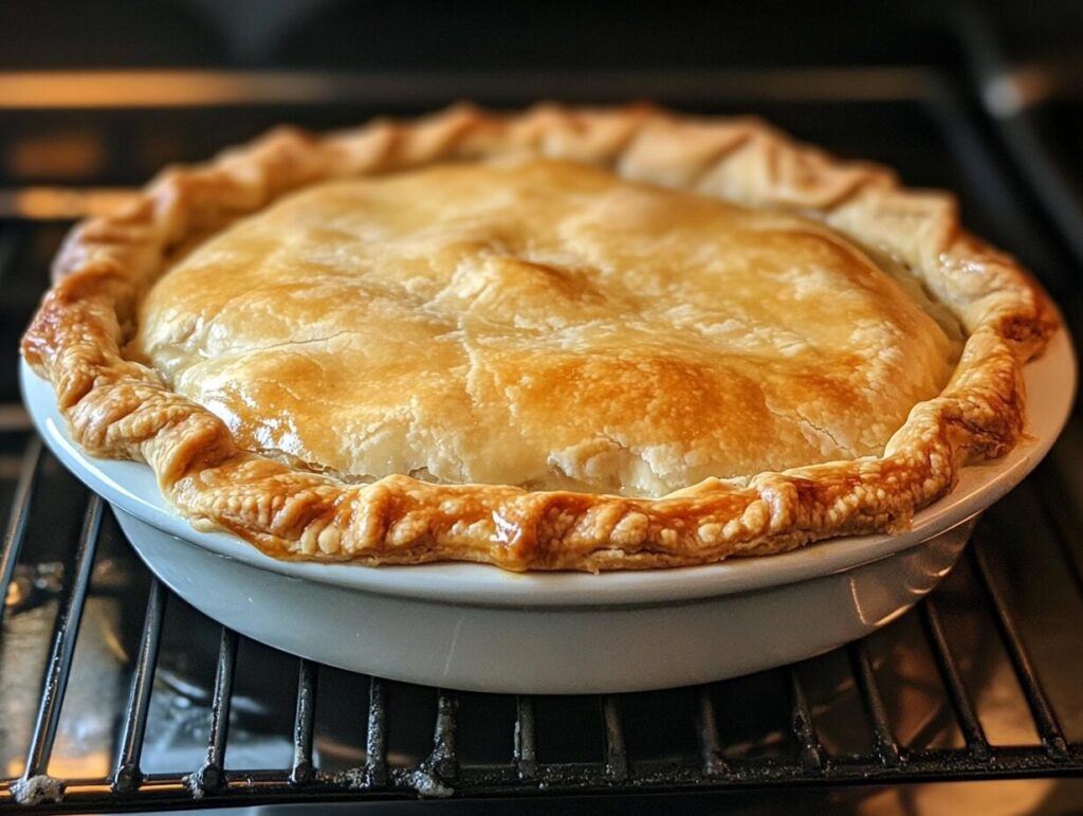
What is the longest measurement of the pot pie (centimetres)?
27.6 centimetres
